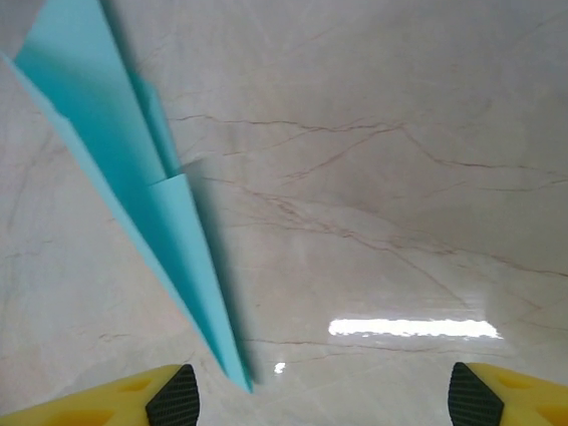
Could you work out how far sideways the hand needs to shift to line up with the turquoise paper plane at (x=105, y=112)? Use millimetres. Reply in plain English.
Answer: Compared with the fingertips, the turquoise paper plane at (x=105, y=112) sits off to the side by 100 millimetres to the left.
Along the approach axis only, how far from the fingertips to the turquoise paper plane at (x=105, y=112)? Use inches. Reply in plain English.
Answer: The forward distance from the fingertips along the gripper's axis to the turquoise paper plane at (x=105, y=112) is 4.7 inches.
